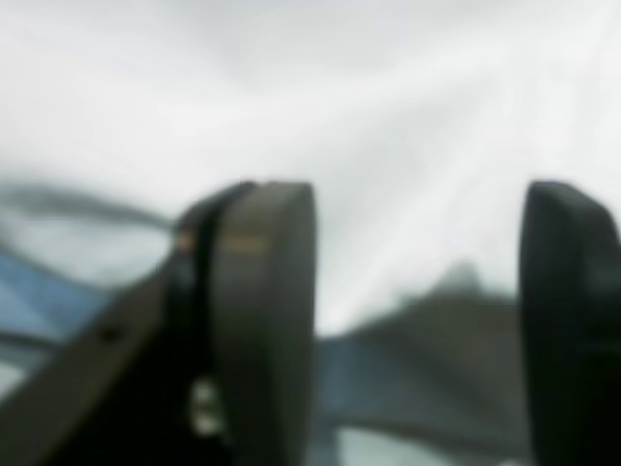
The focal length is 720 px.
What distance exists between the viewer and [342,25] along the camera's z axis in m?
0.182

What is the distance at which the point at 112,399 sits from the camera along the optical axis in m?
0.076

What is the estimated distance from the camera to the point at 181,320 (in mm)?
89

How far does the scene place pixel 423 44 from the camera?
18.4cm

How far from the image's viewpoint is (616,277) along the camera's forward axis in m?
0.082

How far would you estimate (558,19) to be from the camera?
18.8 centimetres

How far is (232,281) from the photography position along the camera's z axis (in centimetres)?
8.8

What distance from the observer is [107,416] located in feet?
0.245
